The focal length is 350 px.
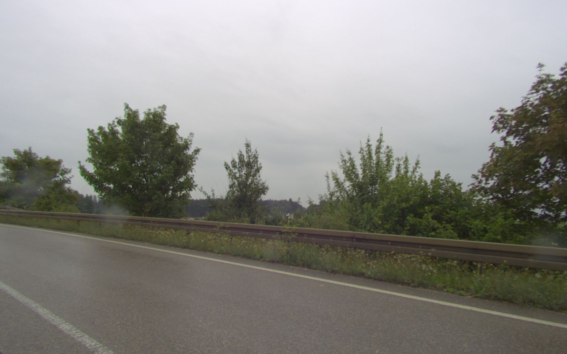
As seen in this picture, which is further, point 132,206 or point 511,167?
point 132,206

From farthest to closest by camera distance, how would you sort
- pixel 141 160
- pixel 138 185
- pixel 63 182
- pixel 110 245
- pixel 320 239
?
1. pixel 63 182
2. pixel 141 160
3. pixel 138 185
4. pixel 110 245
5. pixel 320 239

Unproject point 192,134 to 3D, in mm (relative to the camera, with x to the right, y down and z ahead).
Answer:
(-4725, -2132, 18000)

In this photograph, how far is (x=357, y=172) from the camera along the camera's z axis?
1230cm

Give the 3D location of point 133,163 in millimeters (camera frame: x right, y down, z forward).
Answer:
(-7518, -634, 17347)

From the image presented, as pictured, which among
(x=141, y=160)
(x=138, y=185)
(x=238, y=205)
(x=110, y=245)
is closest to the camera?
(x=110, y=245)

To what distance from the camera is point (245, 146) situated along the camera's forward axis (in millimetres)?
16678

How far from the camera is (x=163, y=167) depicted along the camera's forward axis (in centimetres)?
1709

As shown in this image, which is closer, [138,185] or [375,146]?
[375,146]

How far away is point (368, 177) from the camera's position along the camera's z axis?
1174cm

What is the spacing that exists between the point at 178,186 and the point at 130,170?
259 centimetres

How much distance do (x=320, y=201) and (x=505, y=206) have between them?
25.1 feet

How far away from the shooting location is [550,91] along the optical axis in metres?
8.24

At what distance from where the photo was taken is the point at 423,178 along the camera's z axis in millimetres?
9175

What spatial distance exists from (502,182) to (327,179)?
7.11 meters

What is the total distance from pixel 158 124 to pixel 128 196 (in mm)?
5198

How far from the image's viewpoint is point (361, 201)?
1205 centimetres

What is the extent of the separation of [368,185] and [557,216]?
195 inches

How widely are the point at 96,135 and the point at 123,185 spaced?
9.92 feet

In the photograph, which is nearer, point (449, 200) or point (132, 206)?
point (449, 200)

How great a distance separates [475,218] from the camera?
26.4ft

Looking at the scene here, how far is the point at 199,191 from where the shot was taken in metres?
18.4

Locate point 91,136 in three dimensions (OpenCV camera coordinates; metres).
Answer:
(-9.89, -2.04, 17.85)
